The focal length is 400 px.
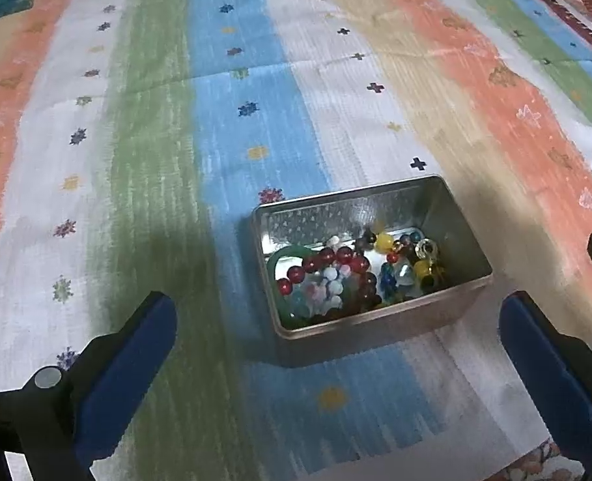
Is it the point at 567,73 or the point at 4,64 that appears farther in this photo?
the point at 567,73

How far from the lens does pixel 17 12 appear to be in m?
0.524

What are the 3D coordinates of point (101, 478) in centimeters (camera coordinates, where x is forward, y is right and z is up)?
(21.3, -13.4, -16.4)

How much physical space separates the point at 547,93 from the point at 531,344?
516 millimetres

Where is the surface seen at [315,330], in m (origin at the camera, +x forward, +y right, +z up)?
(0.221, 0.010, -0.051)

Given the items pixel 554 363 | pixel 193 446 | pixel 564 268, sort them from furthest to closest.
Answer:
pixel 564 268, pixel 193 446, pixel 554 363

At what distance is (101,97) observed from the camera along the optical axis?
0.406 m

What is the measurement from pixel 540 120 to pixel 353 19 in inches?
11.64

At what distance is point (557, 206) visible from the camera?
348 mm

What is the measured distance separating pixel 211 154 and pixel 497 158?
0.966ft

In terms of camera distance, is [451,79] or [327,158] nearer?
[327,158]

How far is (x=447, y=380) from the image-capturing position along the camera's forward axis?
25.5 cm

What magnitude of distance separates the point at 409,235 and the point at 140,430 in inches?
10.07

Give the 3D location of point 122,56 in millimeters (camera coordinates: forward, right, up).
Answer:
(449, -234, 230)

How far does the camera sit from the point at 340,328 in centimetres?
22.4

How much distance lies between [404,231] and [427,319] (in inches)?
3.72

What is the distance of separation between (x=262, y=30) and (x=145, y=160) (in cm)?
25.6

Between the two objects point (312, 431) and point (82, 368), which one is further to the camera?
point (312, 431)

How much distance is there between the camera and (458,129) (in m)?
0.398

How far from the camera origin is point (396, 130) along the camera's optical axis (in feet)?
1.283

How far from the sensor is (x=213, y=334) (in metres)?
0.279

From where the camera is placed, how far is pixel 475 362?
10.23 inches

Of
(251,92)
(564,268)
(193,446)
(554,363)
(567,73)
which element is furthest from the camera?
(567,73)
